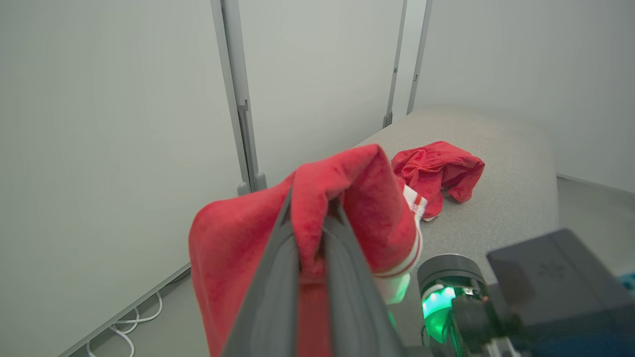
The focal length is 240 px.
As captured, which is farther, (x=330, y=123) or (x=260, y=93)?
(x=330, y=123)

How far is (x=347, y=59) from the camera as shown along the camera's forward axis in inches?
41.10

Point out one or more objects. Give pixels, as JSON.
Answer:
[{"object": "fabric", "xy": [357, 198]}]

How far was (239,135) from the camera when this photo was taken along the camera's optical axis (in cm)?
73.9

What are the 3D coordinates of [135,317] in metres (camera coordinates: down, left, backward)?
(0.408, 0.507, -0.647)

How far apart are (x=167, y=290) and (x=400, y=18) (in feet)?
5.26

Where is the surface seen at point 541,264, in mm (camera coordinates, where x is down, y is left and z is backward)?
(28, -69, -71)

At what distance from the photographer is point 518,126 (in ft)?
3.20

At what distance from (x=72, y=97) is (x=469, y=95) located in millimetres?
1484

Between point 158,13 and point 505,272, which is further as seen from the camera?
point 158,13

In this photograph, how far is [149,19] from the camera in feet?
1.54

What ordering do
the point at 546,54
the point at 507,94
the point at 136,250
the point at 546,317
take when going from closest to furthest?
the point at 546,317 < the point at 136,250 < the point at 546,54 < the point at 507,94

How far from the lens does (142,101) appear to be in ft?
1.66

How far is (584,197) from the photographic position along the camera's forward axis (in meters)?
1.09

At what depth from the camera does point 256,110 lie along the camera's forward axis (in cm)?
75.9

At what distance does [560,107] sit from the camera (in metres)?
1.04

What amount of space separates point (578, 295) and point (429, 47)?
4.814ft

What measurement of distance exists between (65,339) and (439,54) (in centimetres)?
171.5
